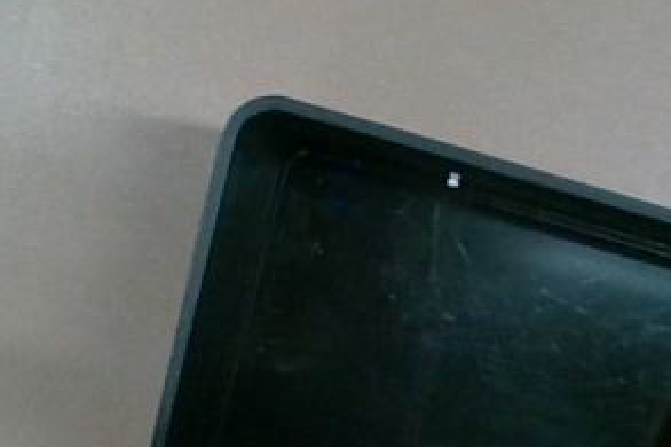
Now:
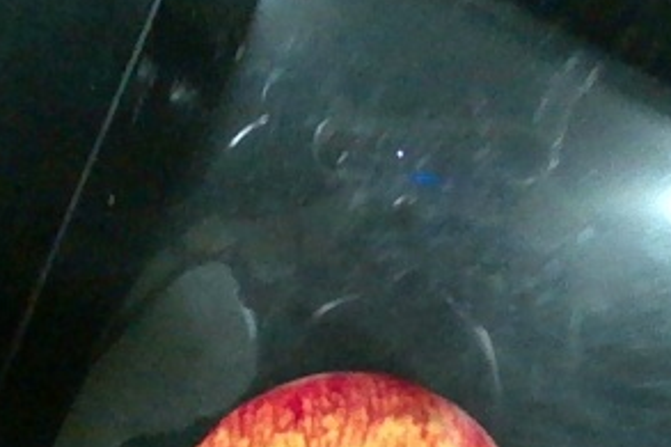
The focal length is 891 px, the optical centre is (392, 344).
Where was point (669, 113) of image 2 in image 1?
[570, 233]
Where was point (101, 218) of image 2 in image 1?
[255, 360]
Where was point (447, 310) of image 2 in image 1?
[469, 369]
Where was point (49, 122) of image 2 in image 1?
[234, 318]
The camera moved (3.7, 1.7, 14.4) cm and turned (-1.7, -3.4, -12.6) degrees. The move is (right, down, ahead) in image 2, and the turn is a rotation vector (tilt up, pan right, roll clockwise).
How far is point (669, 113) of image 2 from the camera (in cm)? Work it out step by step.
In image 1: (570, 233)
Lens distortion: small
With the camera's turn undone = (570, 233) rotated by (1.7, 3.4, 12.6) degrees = (649, 253)
Shift in y = 253 - 113 = 140 px
Pixels from centre = 253 - 344 = -91 px
Depth = (focal length · move down - pixels from centre · move ahead) / shift = (891 · 1.7 - (-91) · 14.4) / 140 = (1514.7 - (-1310.4)) / 140 = 2825.1 / 140 = 20.2 cm
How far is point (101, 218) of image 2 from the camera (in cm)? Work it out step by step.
In image 1: (255, 360)
Lens distortion: small
With the camera's turn undone = (255, 360) rotated by (1.7, 3.4, 12.6) degrees = (311, 309)
Shift in x = 311 - 101 = 210 px
Pixels from centre = 311 - 392 = -81 px
Depth = (focal length · move right - pixels from centre · move ahead) / shift = (891 · 3.7 - (-81) · 14.4) / 210 = (3296.7 - (-1166.4)) / 210 = 4463.1 / 210 = 21.3 cm
